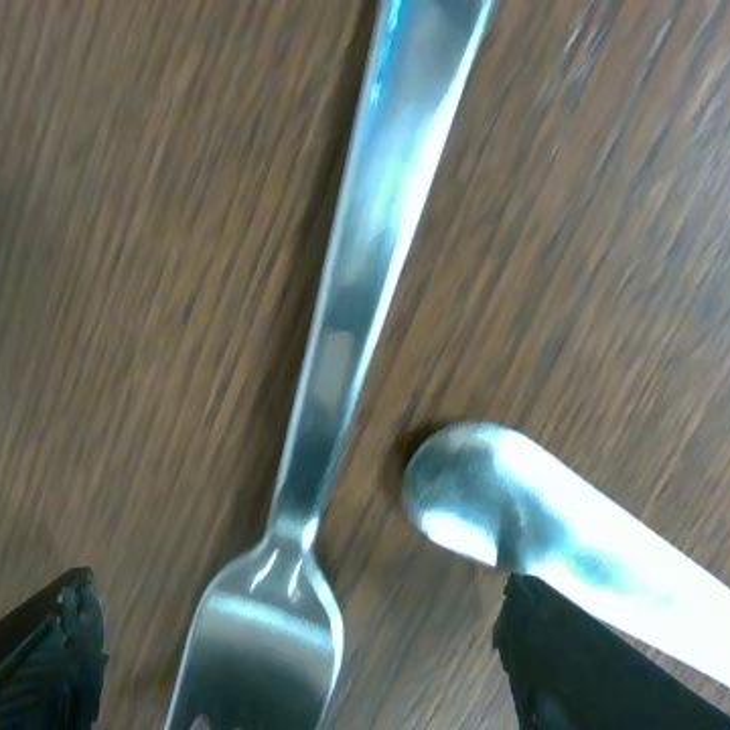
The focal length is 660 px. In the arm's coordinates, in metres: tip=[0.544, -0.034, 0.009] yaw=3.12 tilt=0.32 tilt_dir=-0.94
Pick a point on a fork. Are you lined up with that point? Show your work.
Fork: pixel (266, 637)
Going straight down, the gripper lands at: (311, 566)
Error right in the image ≈ -0.007 m
Error up in the image ≈ -0.013 m
Image right, in the arm's axes = (cos(yaw), sin(yaw)) = (cos(3.12), sin(3.12)) = (-1.000, 0.022)
Image up, in the arm's axes = (-sin(yaw), cos(yaw)) = (-0.022, -1.000)
Move = error right × image right + error up × image up = -0.007 × (-1.000, 0.022) + (-0.013) × (-0.022, -1.000) = (0.007, 0.013) m
Target = tip + move = (0.544, -0.034) + (0.007, 0.013) = (0.551, -0.021) m
Length of the move = √(0.007² + 0.013²) = 0.015 m
Lined up (within 0.02 m)? 0.015 < 0.02, so yes
